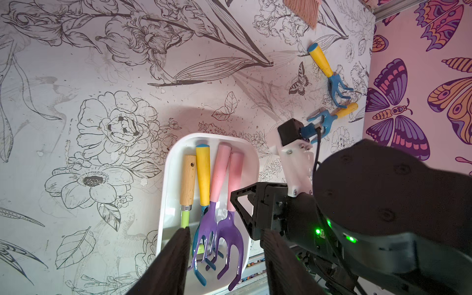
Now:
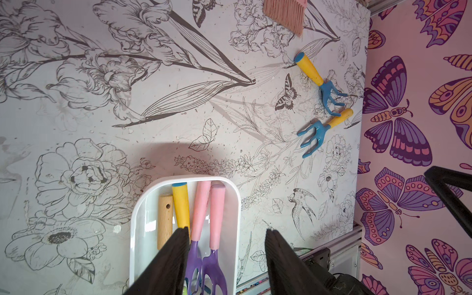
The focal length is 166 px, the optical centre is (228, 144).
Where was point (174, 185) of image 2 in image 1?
[199, 145]
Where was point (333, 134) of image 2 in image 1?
[339, 125]
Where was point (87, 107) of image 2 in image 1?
[128, 63]
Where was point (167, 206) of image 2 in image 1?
[191, 164]
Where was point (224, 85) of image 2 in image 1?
[246, 63]
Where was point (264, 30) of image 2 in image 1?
[283, 18]
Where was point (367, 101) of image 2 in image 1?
[370, 100]
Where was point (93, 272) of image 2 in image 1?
[119, 220]
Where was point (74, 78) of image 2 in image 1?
[119, 34]
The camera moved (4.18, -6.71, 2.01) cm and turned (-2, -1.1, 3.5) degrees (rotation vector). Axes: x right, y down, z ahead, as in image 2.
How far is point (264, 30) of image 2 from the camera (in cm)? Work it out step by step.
Match in image 1: (283, 18)
Lens distortion: small, but non-square pixels can throw off triangulation
Depth: about 34.8 cm
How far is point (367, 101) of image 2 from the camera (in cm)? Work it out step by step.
Match in image 1: (370, 100)
Lens distortion: small
Without the rotation = (370, 100) rotated by (2, 1.1, -3.5) degrees = (374, 84)
Parallax in y = 84 - 101 = -17 px
Pixels from centre = 84 - 144 = -60 px
Depth = (focal length * move down - pixels from centre * move ahead) / parallax = (166 * (-6.71) - (-60) * 2.01) / (-17) = (-1113.86 - (-120.6)) / (-17) = -993.26 / (-17) = 58.4 cm
